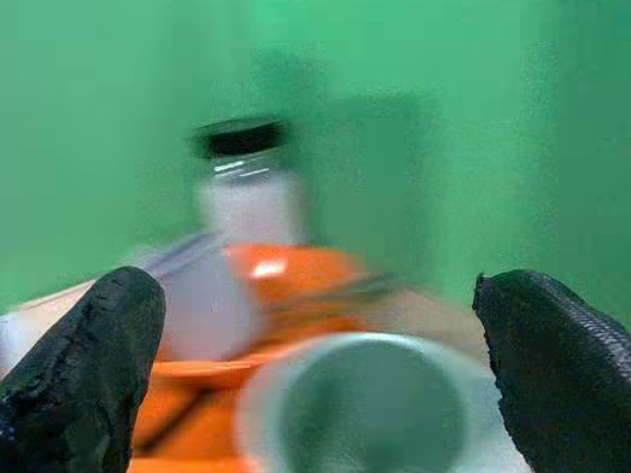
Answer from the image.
Q: Looking at this photo, is the spot at (x=141, y=272) or the spot at (x=460, y=75) farther from where the picture was taken? Format: JSON
A: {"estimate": "spot at (x=460, y=75)"}
Q: Looking at this photo, is the spot at (x=179, y=424) or the spot at (x=440, y=231) farther from where the picture was taken? Format: JSON
A: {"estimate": "spot at (x=440, y=231)"}
Q: Looking at this photo, is the spot at (x=457, y=174) or the spot at (x=307, y=418) farther from where the picture was taken? Format: JSON
A: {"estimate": "spot at (x=457, y=174)"}
Q: What depth would a depth sensor at the camera report for the spot at (x=398, y=314) (millimetres)? Format: JSON
A: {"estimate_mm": 395}
